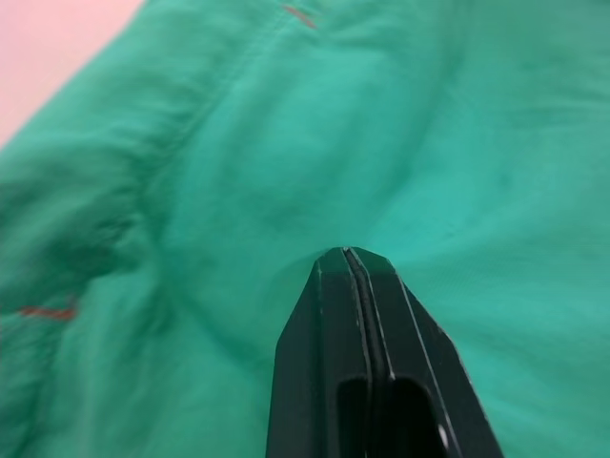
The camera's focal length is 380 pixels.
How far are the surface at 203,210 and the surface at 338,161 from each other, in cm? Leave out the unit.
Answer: 3.7
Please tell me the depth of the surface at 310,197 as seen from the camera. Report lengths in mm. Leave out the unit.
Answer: 95
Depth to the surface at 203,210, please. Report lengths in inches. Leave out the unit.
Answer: 3.5
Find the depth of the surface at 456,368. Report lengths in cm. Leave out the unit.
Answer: 5.9
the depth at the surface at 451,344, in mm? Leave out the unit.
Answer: 63
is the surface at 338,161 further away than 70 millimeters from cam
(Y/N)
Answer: Y
